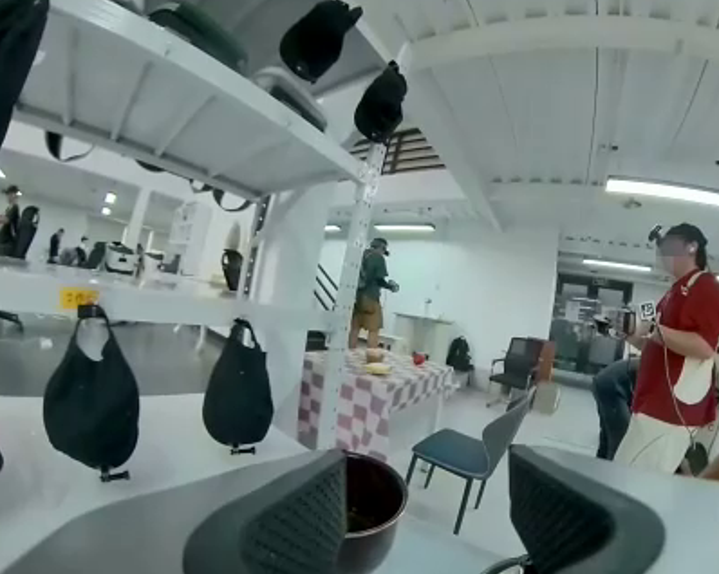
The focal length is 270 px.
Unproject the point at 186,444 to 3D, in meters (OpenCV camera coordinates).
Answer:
(-0.481, 0.399, 0.634)

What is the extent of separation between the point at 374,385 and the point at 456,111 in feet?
8.212

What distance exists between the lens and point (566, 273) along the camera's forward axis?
378.1 cm

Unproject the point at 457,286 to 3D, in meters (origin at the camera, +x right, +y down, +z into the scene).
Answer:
(1.624, -0.034, 4.351)

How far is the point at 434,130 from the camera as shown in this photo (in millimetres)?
2267

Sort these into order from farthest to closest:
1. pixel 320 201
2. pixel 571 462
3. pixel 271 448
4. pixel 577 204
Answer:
pixel 577 204, pixel 320 201, pixel 271 448, pixel 571 462

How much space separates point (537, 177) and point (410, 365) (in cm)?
286.6

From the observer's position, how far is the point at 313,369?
1282 mm

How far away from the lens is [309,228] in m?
1.201

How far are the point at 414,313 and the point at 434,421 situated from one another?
317.5 cm

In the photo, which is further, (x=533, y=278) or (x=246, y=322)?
(x=533, y=278)

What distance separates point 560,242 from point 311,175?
471.6 cm

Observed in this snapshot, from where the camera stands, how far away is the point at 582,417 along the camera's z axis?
268.7 centimetres

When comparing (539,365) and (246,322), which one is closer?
(246,322)

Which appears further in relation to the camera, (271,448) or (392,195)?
(392,195)

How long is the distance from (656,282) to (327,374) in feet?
18.035

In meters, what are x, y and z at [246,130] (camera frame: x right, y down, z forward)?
(-0.282, -0.374, 0.628)

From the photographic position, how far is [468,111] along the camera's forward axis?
85.85 inches

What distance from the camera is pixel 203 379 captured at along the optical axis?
250.9 cm

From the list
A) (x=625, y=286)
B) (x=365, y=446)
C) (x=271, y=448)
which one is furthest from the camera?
(x=625, y=286)

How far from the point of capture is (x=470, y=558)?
315mm

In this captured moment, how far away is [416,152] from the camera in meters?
4.176

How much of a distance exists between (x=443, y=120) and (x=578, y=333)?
12.281 ft
